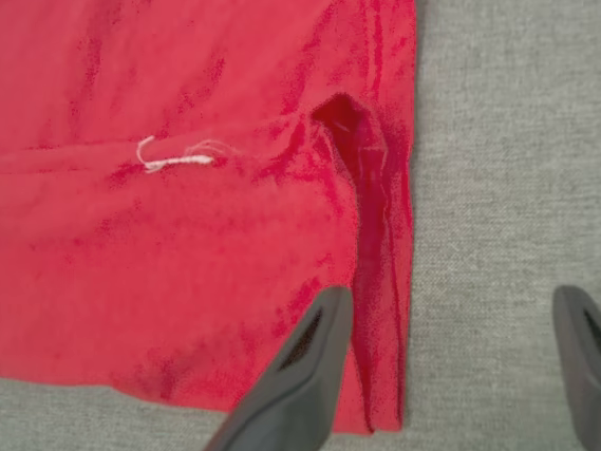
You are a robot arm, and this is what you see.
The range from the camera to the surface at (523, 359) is thirteen centimetres.
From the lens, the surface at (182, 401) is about eighteen centimetres away.
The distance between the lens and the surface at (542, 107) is fifteen centimetres.
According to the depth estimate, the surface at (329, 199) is seventeen centimetres from the camera.
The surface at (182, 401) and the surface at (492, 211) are twelve centimetres apart.
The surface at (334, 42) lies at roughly nineteen centimetres from the camera.
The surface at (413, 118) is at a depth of seventeen centimetres.
